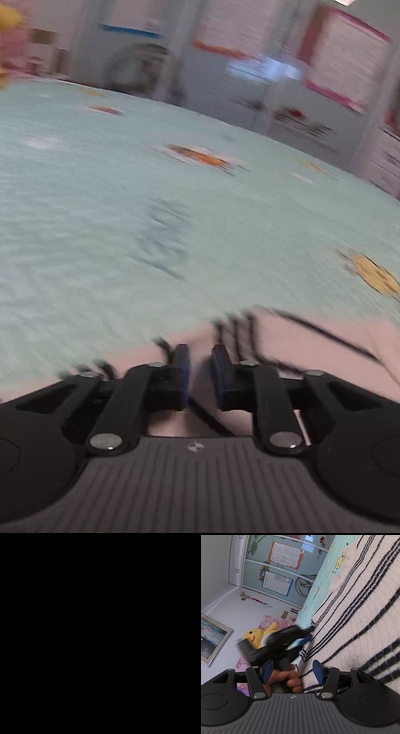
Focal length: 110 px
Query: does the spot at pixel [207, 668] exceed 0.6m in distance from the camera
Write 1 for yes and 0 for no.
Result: 1
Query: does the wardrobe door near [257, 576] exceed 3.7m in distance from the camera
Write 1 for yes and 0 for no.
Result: 0
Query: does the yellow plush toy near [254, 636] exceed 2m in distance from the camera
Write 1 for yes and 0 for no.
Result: 0
